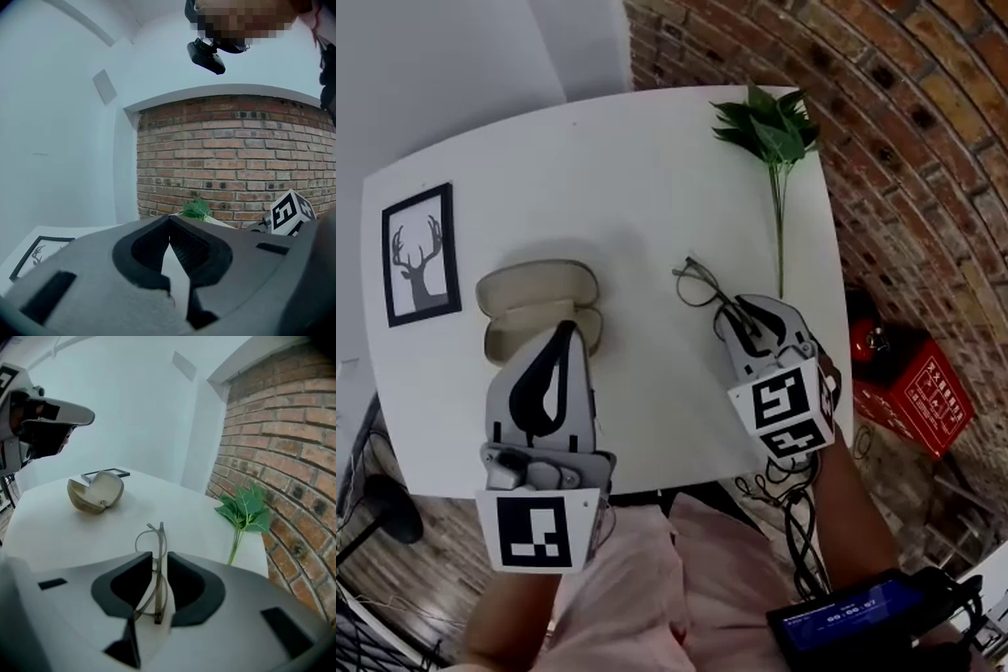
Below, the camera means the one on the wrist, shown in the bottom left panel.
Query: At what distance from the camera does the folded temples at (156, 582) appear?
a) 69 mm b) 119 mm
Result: b
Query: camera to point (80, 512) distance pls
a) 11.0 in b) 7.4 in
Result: b
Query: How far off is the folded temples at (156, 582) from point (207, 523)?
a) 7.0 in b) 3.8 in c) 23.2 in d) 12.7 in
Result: a
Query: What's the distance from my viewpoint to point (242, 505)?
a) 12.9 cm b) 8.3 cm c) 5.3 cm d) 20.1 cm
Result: d
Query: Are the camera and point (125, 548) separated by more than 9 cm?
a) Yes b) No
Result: a
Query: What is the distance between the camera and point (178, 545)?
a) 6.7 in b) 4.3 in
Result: a
